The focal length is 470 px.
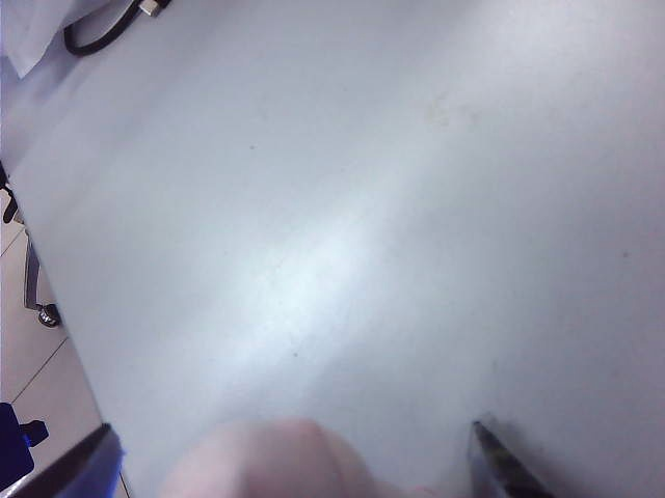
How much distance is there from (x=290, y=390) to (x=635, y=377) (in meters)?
0.081

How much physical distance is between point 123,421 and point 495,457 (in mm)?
125

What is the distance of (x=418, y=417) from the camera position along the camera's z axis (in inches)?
4.35

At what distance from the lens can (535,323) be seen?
105mm

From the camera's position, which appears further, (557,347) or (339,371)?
(339,371)

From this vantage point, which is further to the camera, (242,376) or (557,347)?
(242,376)

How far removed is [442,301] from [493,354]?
17mm

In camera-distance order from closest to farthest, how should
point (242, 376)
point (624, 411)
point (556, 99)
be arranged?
point (624, 411)
point (556, 99)
point (242, 376)

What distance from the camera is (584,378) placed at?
97 mm

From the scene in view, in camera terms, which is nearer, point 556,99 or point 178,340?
point 556,99

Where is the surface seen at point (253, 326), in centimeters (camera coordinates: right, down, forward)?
(-2.6, 2.4, 14.5)

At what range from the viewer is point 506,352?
0.348 ft

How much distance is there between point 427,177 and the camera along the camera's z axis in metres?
0.129

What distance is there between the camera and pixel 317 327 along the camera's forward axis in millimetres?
131

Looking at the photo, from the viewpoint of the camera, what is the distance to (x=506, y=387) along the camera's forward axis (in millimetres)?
104

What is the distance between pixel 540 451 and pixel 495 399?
13 mm

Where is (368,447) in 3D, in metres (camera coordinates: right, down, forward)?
(0.007, 0.048, 0.114)

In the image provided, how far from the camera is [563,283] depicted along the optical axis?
0.105 m

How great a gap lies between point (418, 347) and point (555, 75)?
76 mm

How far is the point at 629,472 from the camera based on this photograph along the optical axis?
8.9cm

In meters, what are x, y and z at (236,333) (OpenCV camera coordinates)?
(-0.032, 0.027, 0.147)

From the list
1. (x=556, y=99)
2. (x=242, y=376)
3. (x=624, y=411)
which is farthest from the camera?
(x=242, y=376)
